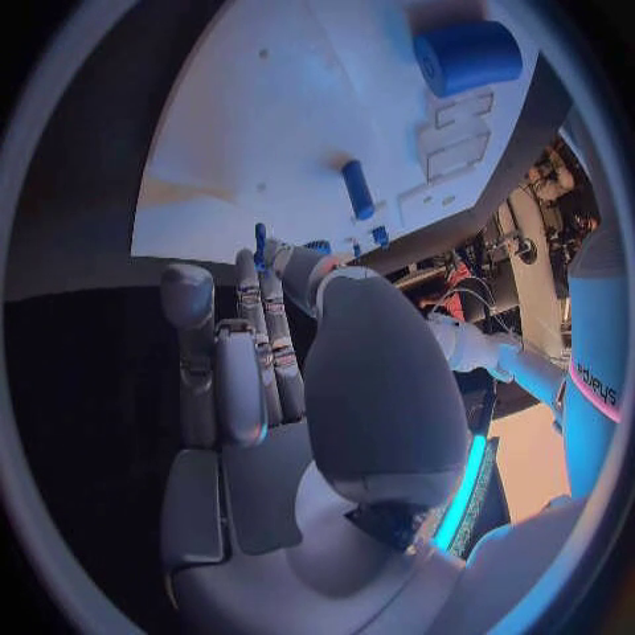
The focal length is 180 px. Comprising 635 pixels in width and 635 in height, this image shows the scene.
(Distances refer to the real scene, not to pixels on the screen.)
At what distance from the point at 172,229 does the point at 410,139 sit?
0.223 m

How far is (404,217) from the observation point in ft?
0.801

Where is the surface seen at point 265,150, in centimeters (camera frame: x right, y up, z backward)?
(-3.3, 9.0, -9.8)

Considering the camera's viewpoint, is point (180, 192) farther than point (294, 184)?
No

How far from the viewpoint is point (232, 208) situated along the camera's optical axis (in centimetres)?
13.8

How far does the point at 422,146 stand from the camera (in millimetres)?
110

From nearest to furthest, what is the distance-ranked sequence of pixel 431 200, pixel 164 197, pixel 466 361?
1. pixel 164 197
2. pixel 431 200
3. pixel 466 361

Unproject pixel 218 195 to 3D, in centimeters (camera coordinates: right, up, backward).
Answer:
(-7.6, 7.7, -11.8)

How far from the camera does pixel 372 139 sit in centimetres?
11.0

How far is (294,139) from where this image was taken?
9.8 cm

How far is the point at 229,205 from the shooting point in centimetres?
13.4

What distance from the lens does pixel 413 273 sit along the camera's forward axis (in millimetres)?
1486

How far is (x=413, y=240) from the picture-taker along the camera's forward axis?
380 millimetres

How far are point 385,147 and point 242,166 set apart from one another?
4.59 inches

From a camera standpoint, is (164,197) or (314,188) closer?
(164,197)

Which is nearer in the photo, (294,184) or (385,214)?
(294,184)

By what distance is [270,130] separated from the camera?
86mm

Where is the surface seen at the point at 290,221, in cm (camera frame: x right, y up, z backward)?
(-2.7, 8.6, -19.0)

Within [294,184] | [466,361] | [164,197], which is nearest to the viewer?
[164,197]

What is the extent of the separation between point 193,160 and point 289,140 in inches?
2.51

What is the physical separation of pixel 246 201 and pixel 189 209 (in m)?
0.050

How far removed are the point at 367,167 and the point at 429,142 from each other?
0.060 metres

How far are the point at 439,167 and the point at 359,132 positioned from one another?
0.297 ft
